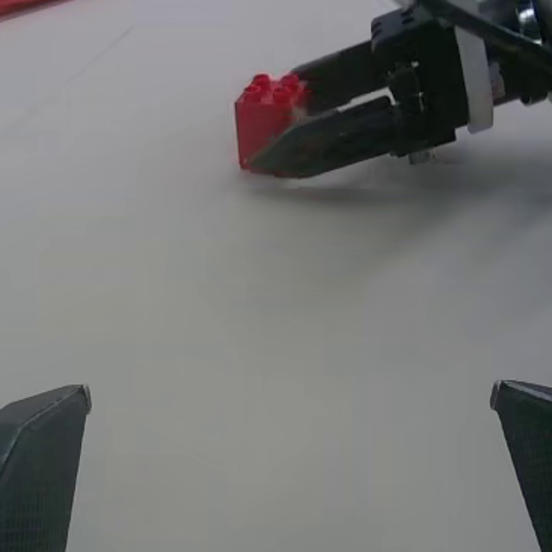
distance from camera to the red cube (cm) = 26
the red cube size along longest axis (cm) = 4
